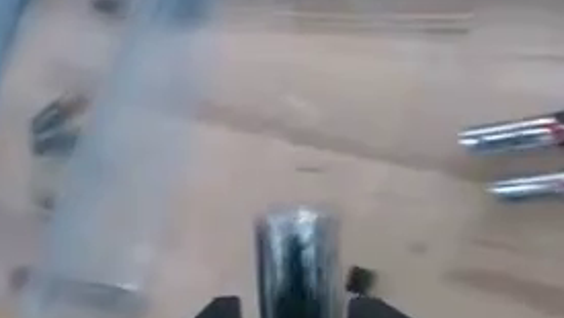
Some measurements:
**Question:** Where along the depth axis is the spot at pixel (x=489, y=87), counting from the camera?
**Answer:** roughly 30.4 centimeters

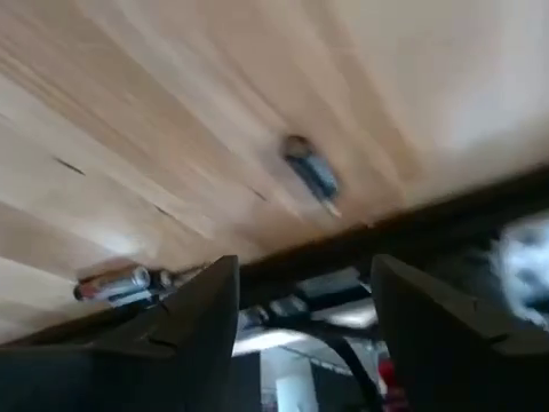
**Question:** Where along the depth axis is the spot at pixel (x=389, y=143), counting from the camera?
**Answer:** roughly 14.4 centimeters

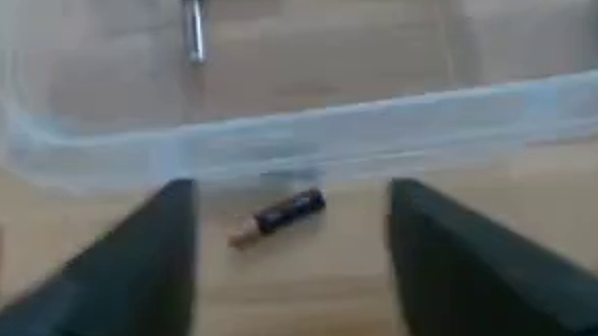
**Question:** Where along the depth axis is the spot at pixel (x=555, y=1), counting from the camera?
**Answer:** roughly 31.9 centimeters

